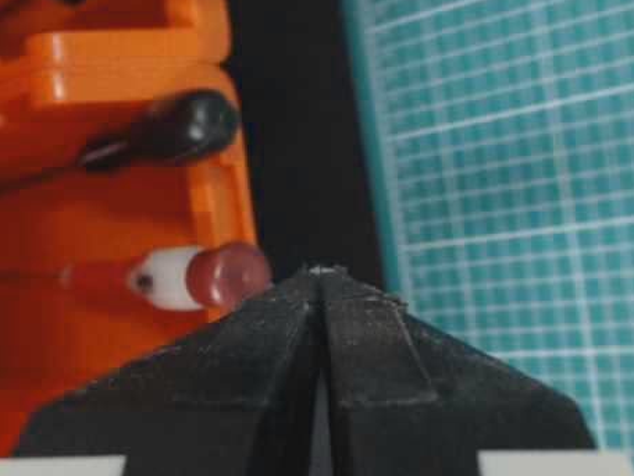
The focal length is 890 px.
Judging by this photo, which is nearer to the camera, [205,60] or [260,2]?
[205,60]

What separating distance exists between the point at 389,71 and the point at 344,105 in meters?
0.029

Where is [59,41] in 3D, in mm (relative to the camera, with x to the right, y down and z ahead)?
(-70, -53, 241)

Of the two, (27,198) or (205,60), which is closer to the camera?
(205,60)

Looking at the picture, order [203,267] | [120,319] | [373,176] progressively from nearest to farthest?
[203,267], [120,319], [373,176]

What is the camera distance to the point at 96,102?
0.806 feet

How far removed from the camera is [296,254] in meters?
0.439

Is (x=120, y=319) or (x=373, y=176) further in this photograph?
(x=373, y=176)

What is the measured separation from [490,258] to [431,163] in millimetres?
50

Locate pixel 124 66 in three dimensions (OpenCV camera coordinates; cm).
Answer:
(-5.4, -4.8, 24.8)

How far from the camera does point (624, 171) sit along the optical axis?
1.116 feet

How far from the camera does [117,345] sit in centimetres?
32.2

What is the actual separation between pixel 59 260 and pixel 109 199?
0.121 ft

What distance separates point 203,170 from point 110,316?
9.3 centimetres

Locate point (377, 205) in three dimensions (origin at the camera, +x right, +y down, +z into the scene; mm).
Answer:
(28, -15, 410)

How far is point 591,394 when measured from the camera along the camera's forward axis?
13.85 inches

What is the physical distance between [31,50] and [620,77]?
218mm

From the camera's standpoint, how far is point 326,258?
42.8 centimetres

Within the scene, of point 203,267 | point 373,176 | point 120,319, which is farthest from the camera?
point 373,176

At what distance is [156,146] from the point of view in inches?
9.46

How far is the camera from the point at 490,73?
37.3cm

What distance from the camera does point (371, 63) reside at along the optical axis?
1.338ft
